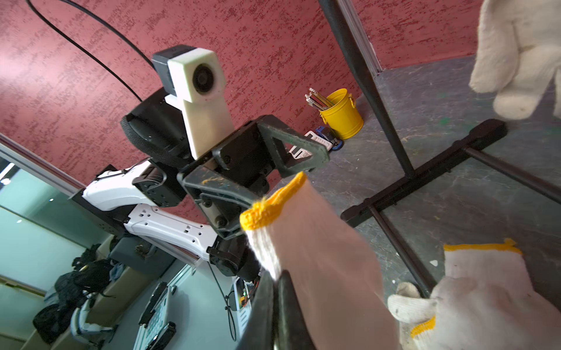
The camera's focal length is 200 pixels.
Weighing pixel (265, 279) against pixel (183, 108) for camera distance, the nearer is pixel (265, 279).
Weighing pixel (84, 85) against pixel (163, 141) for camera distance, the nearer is pixel (163, 141).
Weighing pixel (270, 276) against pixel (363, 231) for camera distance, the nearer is pixel (270, 276).
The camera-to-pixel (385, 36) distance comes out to 27 in.
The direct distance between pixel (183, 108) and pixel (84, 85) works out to 24 in.
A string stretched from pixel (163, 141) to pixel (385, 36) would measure 31 in.
